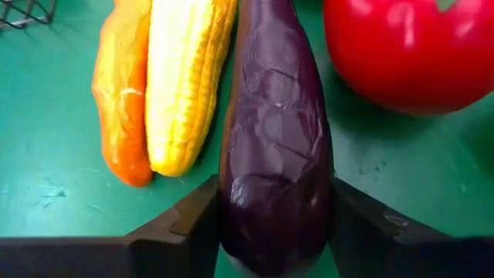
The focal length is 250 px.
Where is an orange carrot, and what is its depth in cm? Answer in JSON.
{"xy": [123, 100], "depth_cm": 12.1}
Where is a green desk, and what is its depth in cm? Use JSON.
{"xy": [62, 177], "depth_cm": 15.0}
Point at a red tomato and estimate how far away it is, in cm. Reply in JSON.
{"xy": [408, 46], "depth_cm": 6.9}
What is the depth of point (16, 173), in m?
0.159
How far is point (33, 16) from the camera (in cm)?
19.8
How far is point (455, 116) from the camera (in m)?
0.111
